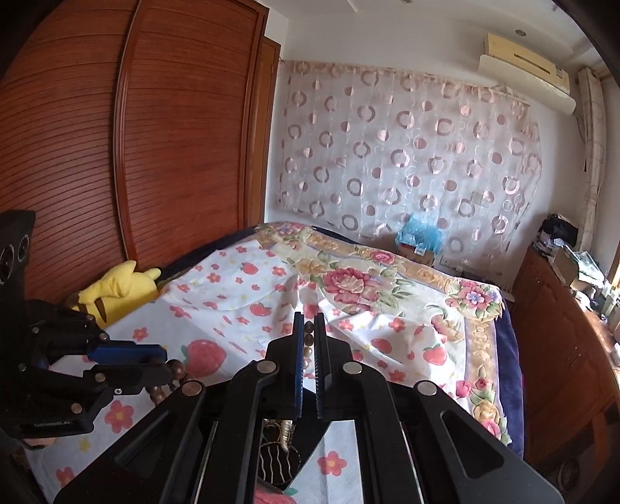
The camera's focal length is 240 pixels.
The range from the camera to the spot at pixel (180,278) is 775 mm.
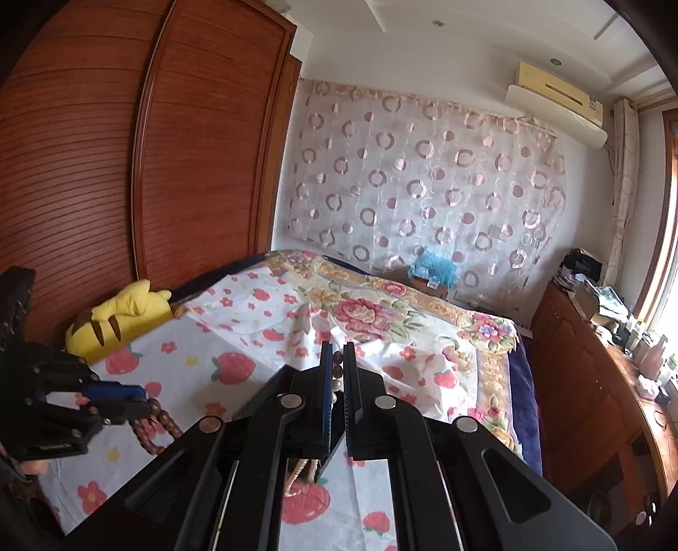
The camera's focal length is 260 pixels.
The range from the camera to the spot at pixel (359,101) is 1732 mm.
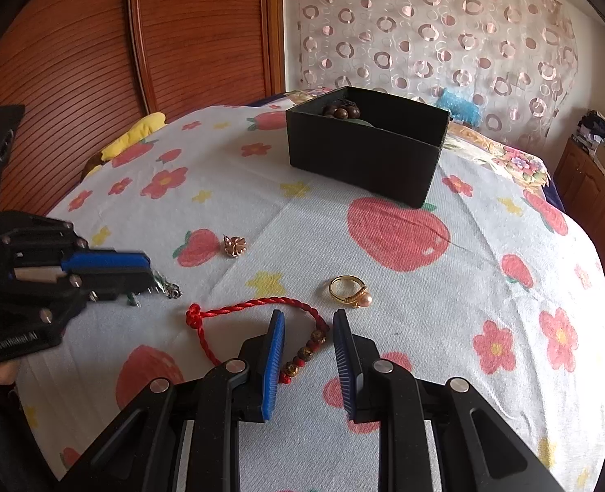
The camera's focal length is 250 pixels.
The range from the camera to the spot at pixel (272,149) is 258 mm.
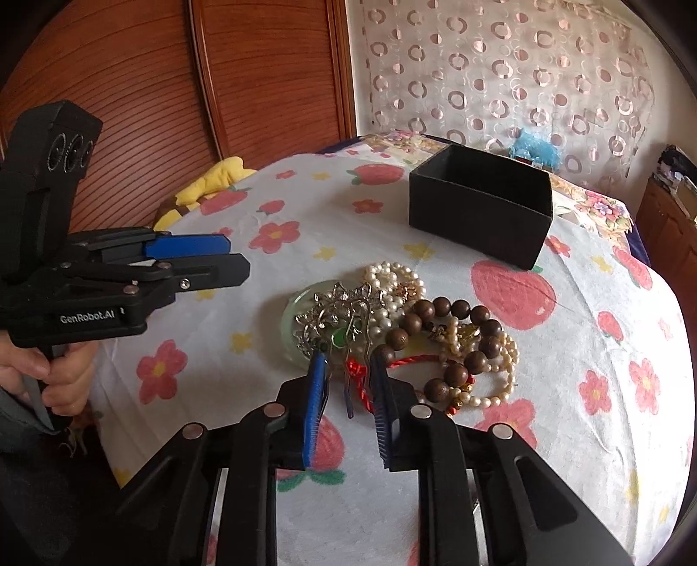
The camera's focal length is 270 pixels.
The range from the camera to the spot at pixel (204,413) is 141 mm.
